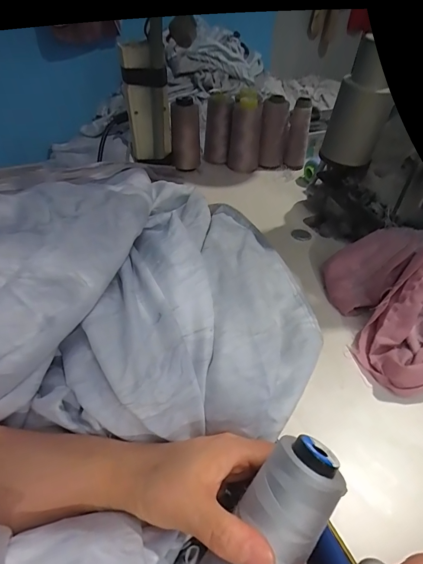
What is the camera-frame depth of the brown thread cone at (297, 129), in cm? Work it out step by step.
Edge pixels: (303, 97), (292, 170)
Real size parallel to the image plane ≈ 13.0 cm
Apparent size = √((303 - 292)² + (170 - 97)²) = 74 px
Focal length ≈ 340 px
Distance = focal length · real size / apparent size = 340 · 13.0 / 74 = 59.7 cm
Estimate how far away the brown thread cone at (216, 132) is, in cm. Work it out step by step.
Edge pixels: (221, 92), (215, 164)
Real size parallel to the image plane ≈ 13.1 cm
Apparent size = √((221 - 215)² + (164 - 92)²) = 72 px
Distance = focal length · real size / apparent size = 340 · 13.1 / 72 = 61.9 cm
